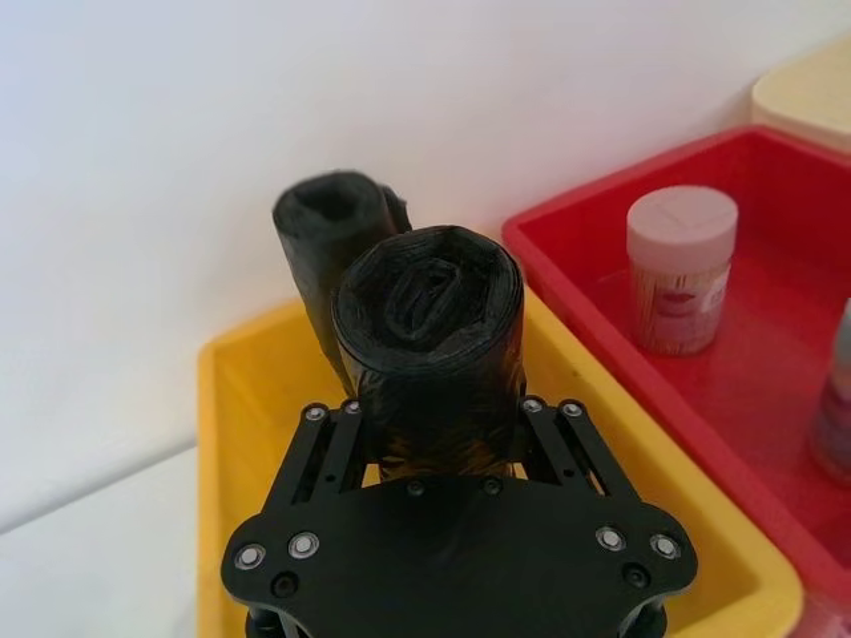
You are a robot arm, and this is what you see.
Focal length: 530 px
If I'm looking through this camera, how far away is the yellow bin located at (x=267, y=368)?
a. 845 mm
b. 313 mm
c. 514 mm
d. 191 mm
b
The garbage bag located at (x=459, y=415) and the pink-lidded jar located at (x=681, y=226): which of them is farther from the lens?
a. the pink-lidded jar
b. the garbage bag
a
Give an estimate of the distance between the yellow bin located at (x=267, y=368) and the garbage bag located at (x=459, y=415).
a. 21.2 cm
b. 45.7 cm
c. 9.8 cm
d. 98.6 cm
a
